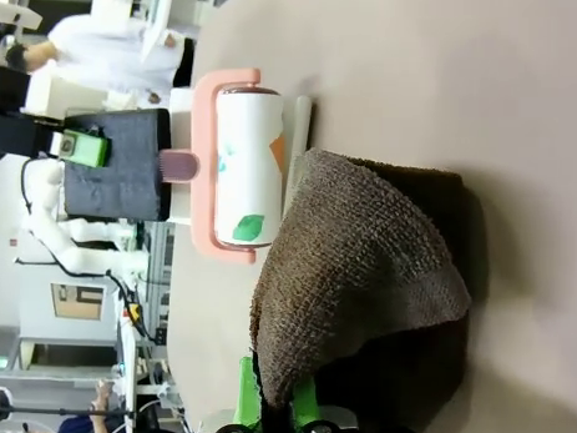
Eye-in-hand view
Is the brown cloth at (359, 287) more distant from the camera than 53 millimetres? yes
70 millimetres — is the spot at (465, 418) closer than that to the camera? no
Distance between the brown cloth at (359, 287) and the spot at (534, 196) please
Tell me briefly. 81 millimetres
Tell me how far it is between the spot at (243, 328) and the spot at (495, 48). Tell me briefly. My estimate is 331 millimetres.
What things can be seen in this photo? A brown cloth, a white roll in a pink frame, green gripper fingers, a pale tabletop, white robot arms and people in the background.
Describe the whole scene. Green gripper fingers at the edge of the photo are at a brown textured cloth on a pale tabletop. Next to the cloth is a white patterned roll held in a pink frame. Beyond the table is a room with white robot arms, other equipment and people, and the view appears turned on its side.
